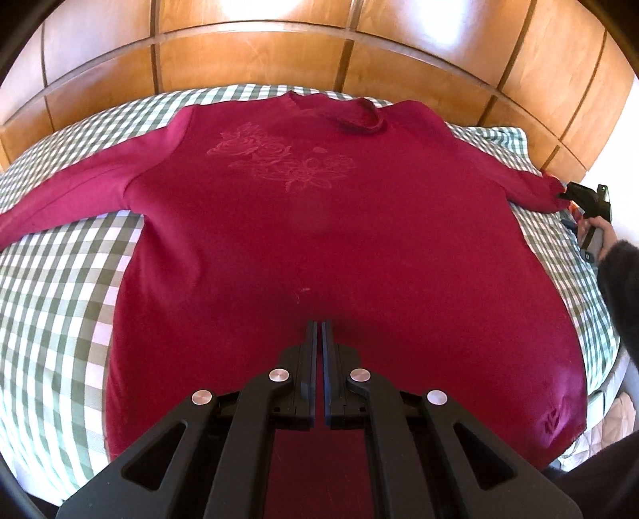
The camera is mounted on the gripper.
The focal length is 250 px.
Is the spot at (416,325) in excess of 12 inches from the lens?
no
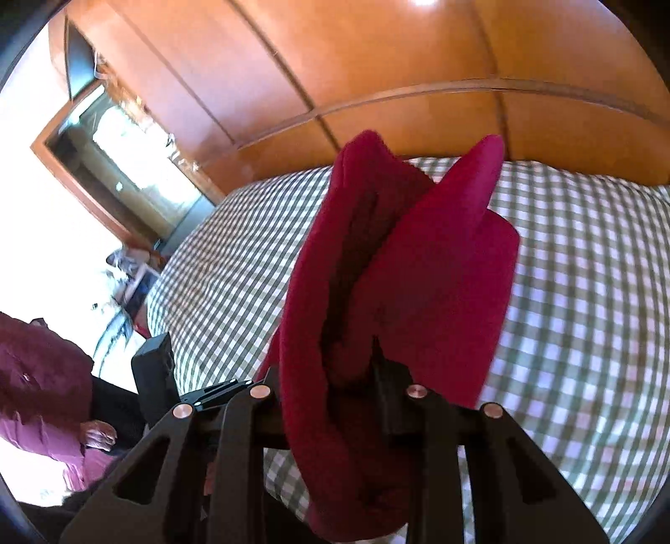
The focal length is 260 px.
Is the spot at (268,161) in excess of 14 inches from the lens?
yes
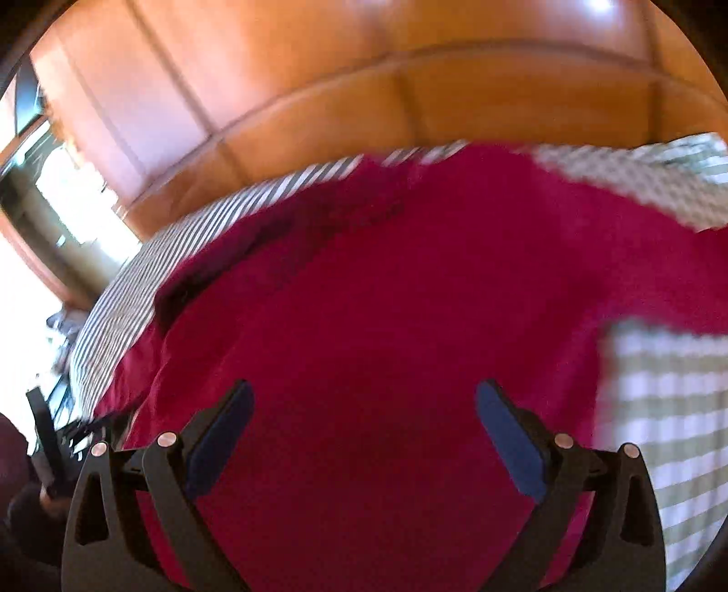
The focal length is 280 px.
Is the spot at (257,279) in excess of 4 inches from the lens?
yes
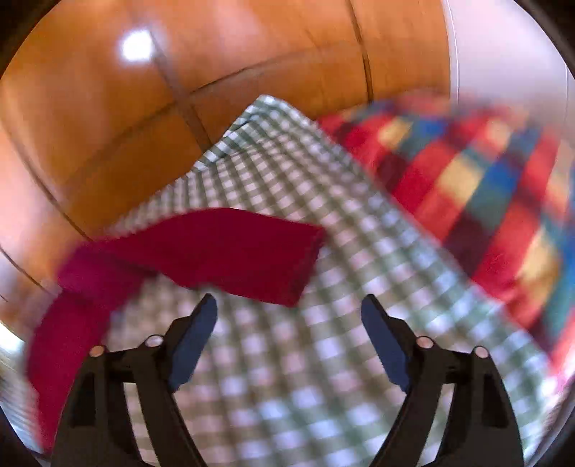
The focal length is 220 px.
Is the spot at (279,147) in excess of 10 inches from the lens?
yes
